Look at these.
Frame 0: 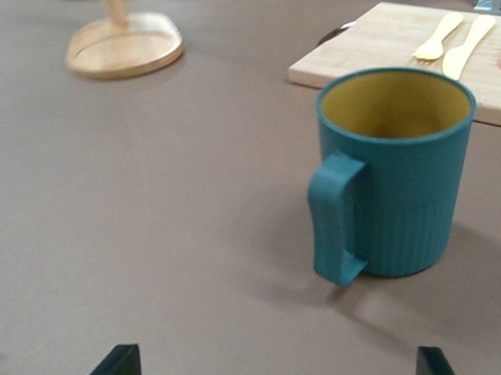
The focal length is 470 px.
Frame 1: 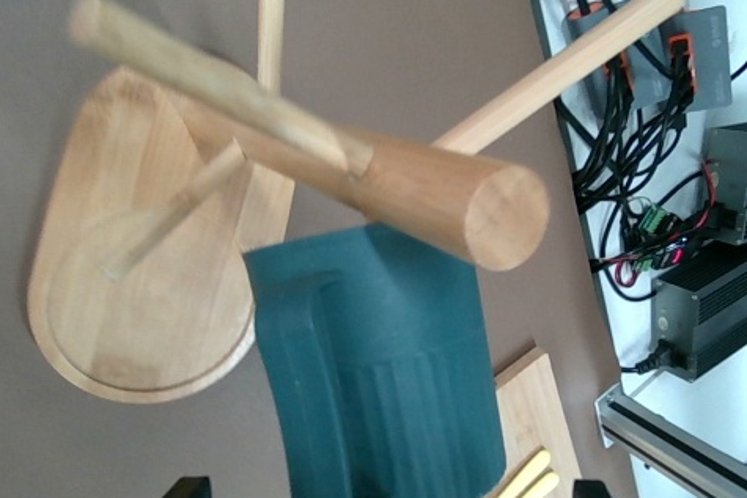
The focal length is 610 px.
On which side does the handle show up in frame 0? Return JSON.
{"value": "right"}
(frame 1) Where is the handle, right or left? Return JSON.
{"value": "left"}
